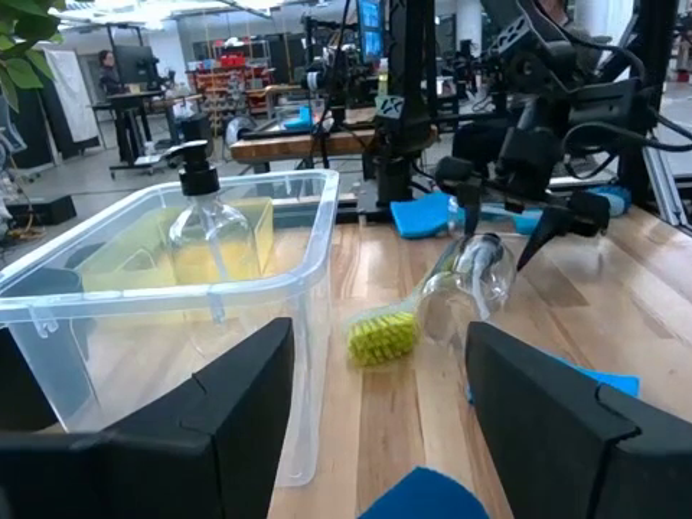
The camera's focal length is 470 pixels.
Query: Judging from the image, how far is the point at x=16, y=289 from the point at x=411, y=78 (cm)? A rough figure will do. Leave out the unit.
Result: 56
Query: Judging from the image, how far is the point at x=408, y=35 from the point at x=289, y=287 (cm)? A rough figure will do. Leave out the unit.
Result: 54
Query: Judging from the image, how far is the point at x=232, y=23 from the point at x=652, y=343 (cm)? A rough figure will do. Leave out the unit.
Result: 447
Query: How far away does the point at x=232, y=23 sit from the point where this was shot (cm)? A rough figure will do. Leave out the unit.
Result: 411
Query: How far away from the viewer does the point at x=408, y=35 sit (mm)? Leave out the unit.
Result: 631
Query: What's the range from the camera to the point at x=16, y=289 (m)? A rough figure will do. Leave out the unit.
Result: 0.25
